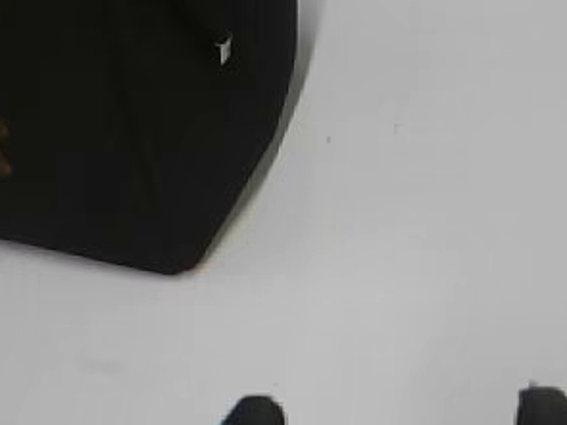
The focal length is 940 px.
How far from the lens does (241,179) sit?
37.0cm

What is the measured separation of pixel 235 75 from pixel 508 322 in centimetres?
13.7

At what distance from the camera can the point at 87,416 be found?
0.34 metres

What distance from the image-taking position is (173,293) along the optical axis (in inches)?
14.20

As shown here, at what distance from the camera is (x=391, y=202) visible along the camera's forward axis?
36.3cm

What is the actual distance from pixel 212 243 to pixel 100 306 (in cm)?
4.7

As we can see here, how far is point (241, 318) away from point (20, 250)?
92 mm

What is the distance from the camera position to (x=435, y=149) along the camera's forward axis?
1.217ft

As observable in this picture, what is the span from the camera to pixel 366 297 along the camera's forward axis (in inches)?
13.63

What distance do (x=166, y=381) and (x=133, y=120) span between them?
0.305 ft

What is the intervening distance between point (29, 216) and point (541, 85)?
0.666ft

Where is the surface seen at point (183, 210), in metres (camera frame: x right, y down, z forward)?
(-0.036, 0.000, 0.355)

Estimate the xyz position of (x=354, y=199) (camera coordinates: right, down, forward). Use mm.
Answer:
(27, -5, 366)

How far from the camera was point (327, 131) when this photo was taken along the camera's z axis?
0.38 metres

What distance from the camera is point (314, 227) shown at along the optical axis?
0.36 meters

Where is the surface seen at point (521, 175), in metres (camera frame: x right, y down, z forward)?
(0.092, -0.015, 0.359)

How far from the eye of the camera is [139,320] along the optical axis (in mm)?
358

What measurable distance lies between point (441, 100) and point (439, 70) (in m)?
0.01
